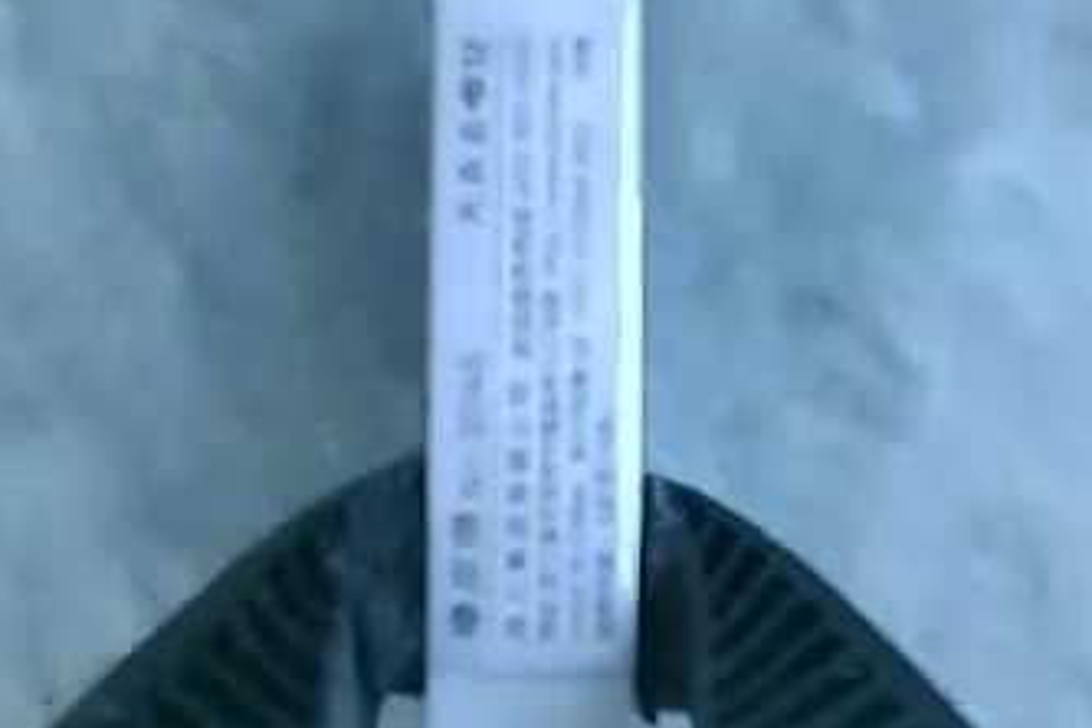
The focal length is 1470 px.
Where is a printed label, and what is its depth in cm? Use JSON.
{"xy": [536, 336], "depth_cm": 11.3}
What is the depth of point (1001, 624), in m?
0.134
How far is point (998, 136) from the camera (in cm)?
13.0
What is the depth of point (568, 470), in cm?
11.4
